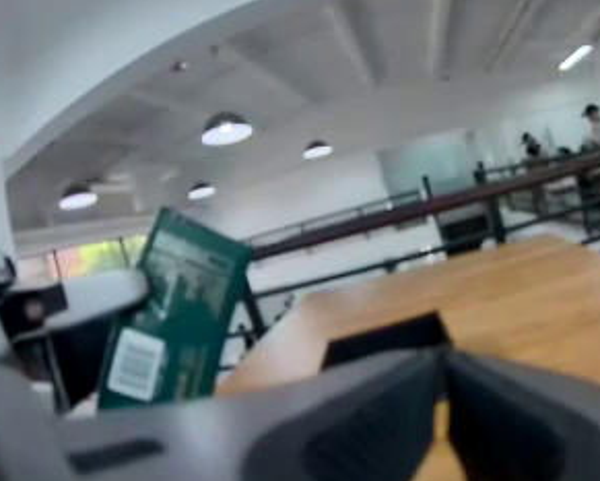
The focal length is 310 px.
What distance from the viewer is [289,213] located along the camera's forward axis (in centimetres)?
695.2

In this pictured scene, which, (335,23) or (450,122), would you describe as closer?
(335,23)

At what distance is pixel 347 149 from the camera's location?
6.287 metres

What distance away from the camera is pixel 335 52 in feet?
15.627

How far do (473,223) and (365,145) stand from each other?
270.6cm

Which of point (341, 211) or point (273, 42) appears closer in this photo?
point (273, 42)

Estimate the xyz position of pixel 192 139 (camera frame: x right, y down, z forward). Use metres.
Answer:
(-2.480, -2.143, 7.183)

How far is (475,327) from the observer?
547mm

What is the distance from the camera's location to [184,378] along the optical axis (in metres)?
0.241

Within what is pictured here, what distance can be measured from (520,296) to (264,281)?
685.3cm

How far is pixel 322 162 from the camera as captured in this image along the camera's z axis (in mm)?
6561

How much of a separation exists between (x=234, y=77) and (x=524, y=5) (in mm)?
4709

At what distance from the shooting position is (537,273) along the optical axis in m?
0.630

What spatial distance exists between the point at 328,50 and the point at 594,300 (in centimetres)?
537.4

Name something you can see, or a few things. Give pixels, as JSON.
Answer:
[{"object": "white barcode label", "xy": [135, 366]}]

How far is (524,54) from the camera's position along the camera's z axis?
13.632 ft

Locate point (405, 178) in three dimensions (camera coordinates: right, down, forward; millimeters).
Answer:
(2089, -1270, 6076)
